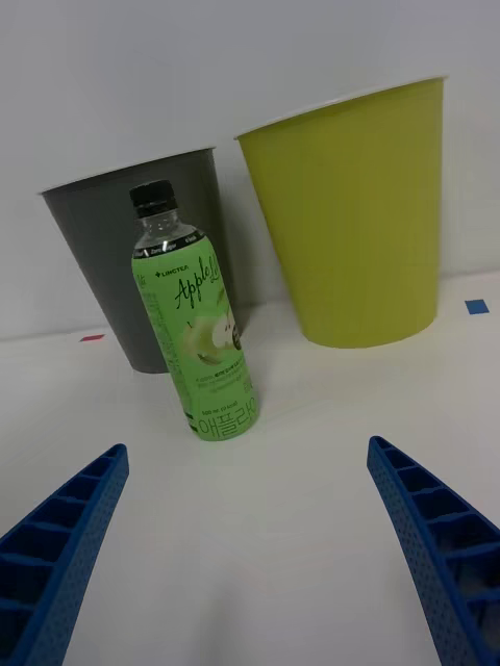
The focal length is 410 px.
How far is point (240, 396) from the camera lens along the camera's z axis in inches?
13.08

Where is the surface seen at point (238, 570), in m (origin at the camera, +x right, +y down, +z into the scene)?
(-0.006, 0.135, 0.231)

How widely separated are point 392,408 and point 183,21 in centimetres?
49.4

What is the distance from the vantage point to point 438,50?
434 mm

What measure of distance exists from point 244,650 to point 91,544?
0.427 feet

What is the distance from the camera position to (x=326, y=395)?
1.202ft

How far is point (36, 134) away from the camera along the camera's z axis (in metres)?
0.591

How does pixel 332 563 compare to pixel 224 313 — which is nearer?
pixel 332 563

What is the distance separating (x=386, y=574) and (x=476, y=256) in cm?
45.2

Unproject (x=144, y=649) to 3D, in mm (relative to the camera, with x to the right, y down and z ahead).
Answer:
(-53, 160, 204)

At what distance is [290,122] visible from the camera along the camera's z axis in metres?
0.333

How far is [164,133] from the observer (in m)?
0.542

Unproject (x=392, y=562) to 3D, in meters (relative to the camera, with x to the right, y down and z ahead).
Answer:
(0.076, 0.121, 0.214)

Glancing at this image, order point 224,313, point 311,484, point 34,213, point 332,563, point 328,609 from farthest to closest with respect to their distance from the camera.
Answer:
point 34,213, point 224,313, point 311,484, point 332,563, point 328,609

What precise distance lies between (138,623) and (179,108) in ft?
1.777

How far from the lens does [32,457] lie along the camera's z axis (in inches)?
15.45

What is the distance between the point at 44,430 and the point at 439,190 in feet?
1.554

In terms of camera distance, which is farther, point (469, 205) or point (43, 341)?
point (43, 341)

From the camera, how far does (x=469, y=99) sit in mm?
449

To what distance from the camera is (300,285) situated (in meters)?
0.435

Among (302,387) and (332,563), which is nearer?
(332,563)

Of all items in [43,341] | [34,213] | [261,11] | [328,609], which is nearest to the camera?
[328,609]

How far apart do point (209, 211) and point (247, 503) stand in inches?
12.03
